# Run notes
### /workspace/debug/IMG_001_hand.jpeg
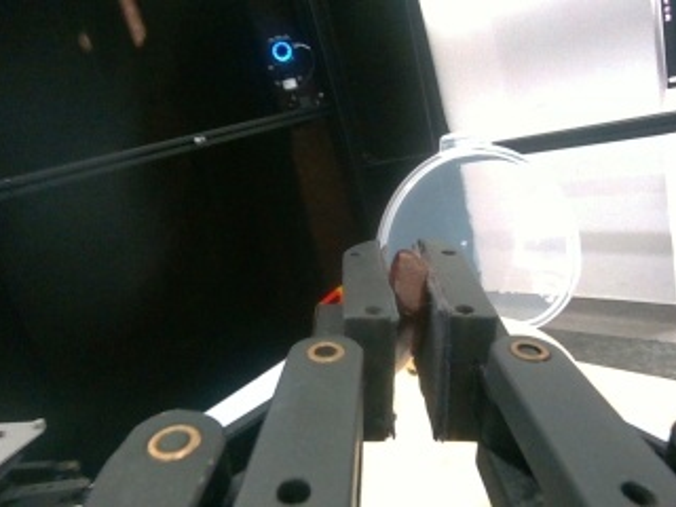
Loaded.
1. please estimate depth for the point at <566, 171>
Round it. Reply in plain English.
The range from the camera to the point at <566, 171> is 1.6m.
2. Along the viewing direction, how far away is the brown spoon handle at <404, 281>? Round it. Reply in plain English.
The brown spoon handle at <404, 281> lies at roughly 0.1m from the camera.
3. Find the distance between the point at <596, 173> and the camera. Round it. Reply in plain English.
Relative to the camera, the point at <596, 173> sits at a depth of 1.6m.
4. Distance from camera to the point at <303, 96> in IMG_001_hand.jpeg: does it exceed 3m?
Nope
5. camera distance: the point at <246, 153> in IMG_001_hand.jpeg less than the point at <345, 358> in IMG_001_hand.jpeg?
Nope
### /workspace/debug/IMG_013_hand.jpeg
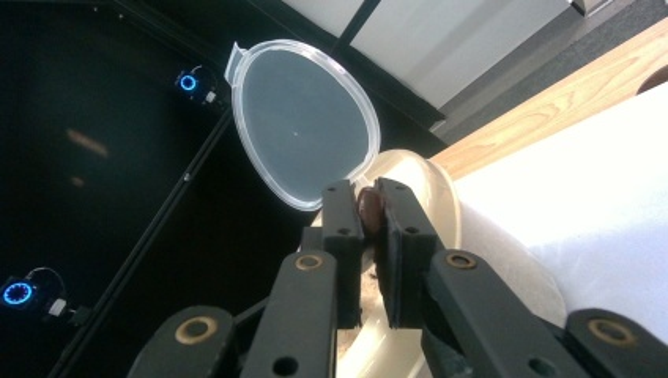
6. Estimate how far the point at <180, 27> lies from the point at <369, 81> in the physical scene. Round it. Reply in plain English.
A straight line from the point at <369, 81> to the point at <180, 27> would be 0.9m long.
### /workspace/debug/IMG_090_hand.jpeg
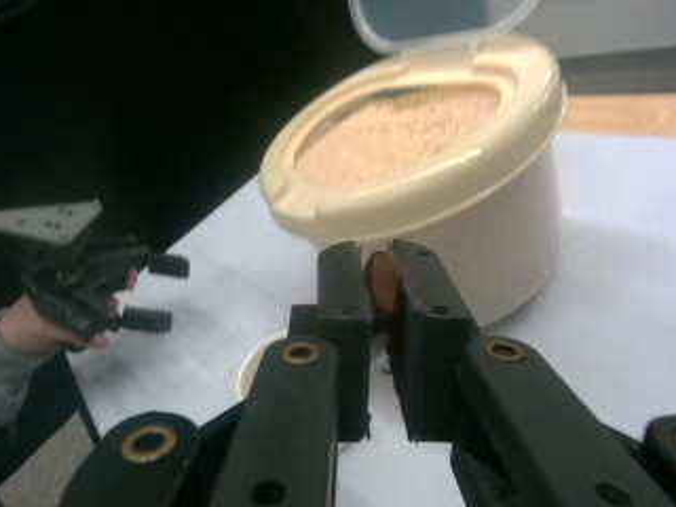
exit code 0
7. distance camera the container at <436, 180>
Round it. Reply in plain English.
From where the picture was taken, the container at <436, 180> is about 0.2m away.
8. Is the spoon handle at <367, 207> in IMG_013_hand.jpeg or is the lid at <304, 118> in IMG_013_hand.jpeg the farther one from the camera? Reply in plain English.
Comparing the spoon handle at <367, 207> in IMG_013_hand.jpeg with the lid at <304, 118> in IMG_013_hand.jpeg, the object at greater depth is the lid.
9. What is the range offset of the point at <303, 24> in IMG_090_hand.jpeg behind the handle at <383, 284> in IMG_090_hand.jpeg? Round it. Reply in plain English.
How much farther the point at <303, 24> in IMG_090_hand.jpeg is than the handle at <383, 284> in IMG_090_hand.jpeg from the camera: 1.3m.
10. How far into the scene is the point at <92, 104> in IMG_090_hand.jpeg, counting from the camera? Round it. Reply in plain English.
Seen from the camera, the point at <92, 104> in IMG_090_hand.jpeg lies at a depth of 1.1m.
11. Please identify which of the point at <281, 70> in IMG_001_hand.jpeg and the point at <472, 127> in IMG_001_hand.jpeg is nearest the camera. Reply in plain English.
When the point at <281, 70> in IMG_001_hand.jpeg and the point at <472, 127> in IMG_001_hand.jpeg are compared by distance to the camera, the closer is the point at <281, 70> in IMG_001_hand.jpeg.
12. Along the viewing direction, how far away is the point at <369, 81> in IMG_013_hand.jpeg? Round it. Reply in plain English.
The point at <369, 81> in IMG_013_hand.jpeg appears at a camera distance of 1.8m.
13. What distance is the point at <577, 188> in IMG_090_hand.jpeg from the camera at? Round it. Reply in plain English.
Seen from the camera, the point at <577, 188> in IMG_090_hand.jpeg lies at a depth of 0.4m.
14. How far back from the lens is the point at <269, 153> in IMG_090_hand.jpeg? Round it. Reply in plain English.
The estimated depth of the point at <269, 153> in IMG_090_hand.jpeg from the camera is 0.3m.
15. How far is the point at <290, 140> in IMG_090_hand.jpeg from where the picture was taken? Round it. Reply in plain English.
The z-distance from the camera to the point at <290, 140> in IMG_090_hand.jpeg is 0.3m.
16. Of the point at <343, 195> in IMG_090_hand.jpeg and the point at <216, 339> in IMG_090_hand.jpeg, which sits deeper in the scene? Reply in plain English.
Of the point at <343, 195> in IMG_090_hand.jpeg and the point at <216, 339> in IMG_090_hand.jpeg, the more remote from the camera is the point at <216, 339> in IMG_090_hand.jpeg.
